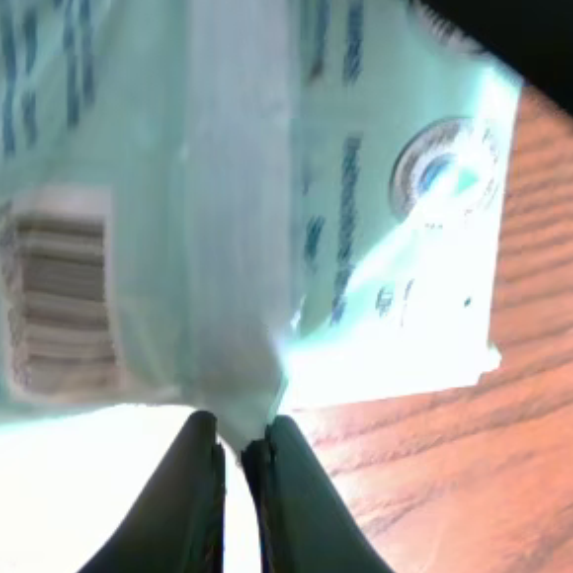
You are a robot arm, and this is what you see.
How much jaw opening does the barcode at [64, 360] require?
0.013 meters
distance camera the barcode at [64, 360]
0.087 meters
